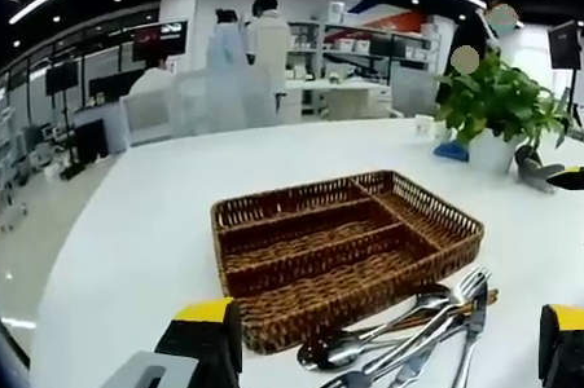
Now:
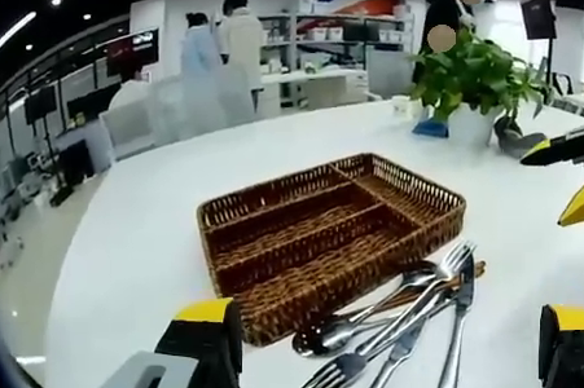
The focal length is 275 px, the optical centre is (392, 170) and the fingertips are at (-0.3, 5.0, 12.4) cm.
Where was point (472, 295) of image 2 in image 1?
[484, 322]
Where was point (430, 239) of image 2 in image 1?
[446, 263]
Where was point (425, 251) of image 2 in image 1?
[440, 275]
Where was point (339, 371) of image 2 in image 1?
out of view
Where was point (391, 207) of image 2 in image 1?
[410, 228]
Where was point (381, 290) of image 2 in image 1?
[393, 310]
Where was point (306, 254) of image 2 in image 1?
[319, 266]
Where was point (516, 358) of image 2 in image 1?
out of view
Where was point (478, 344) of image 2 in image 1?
[485, 372]
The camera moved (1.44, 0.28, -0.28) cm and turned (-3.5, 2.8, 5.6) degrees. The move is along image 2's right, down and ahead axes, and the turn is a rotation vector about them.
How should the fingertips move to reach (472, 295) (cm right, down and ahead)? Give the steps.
Match in image 1: (484, 322)
Lens distortion: too large to triangulate
Depth ≈ 28.9 cm
Right of the camera ≈ 9.4 cm
Down from the camera ≈ 14.6 cm
From the fingertips = (right, down, depth) - fingertips = (9.4, 14.6, 28.9) - (-0.3, 5.0, 12.4) = (9.7, 9.6, 16.5) cm
Would closing now pinch that exact spot? no
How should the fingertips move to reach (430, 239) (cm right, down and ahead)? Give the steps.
Match in image 1: (446, 263)
Lens distortion: too large to triangulate
Depth ≈ 35.1 cm
Right of the camera ≈ 5.0 cm
Down from the camera ≈ 9.1 cm
From the fingertips = (right, down, depth) - fingertips = (5.0, 9.1, 35.1) - (-0.3, 5.0, 12.4) = (5.3, 4.1, 22.7) cm
Would closing now pinch that exact spot? no
